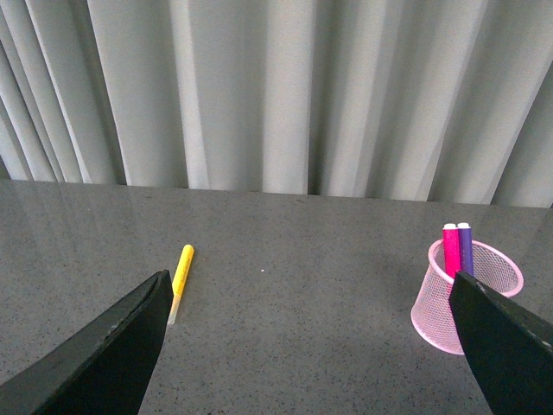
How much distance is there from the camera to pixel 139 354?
0.265 feet

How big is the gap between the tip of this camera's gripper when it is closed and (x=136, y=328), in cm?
4.7

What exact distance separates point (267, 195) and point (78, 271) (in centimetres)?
34.0

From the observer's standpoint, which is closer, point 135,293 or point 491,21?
point 135,293

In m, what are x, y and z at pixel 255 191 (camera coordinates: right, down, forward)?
(-0.043, -0.043, 0.706)

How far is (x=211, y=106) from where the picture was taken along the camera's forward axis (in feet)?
1.895

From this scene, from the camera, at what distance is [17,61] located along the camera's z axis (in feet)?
1.752

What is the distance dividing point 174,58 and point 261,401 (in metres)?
0.526

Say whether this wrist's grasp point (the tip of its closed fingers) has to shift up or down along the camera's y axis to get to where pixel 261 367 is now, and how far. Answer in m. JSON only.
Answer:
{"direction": "down", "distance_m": 0.138}

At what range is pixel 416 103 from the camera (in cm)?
58.8

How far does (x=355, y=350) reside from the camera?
1.233 ft

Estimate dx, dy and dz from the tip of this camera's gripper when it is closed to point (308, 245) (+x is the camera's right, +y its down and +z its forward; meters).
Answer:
(0.040, 0.030, 0.430)

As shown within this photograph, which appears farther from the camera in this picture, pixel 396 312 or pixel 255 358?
pixel 396 312

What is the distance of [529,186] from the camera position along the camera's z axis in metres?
0.670

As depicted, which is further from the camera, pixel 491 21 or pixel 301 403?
pixel 491 21

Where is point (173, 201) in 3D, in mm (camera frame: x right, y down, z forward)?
(-188, -19, 628)

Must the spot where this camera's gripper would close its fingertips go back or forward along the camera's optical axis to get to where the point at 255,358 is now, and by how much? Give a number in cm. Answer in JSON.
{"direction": "forward", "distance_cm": 26.0}

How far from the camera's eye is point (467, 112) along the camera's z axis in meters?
0.613

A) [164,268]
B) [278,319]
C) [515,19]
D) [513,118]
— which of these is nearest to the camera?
[278,319]

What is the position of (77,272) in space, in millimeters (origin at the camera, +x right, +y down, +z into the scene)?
(-269, 81, 462)

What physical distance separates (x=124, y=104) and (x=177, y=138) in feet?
0.376

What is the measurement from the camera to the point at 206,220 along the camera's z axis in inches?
22.92

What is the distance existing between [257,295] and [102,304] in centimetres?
18.9

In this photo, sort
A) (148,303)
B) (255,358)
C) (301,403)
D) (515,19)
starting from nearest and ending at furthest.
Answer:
(148,303), (301,403), (255,358), (515,19)

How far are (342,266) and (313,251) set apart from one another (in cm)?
5.2

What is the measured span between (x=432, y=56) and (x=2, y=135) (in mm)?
755

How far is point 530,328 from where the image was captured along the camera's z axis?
0.244 feet
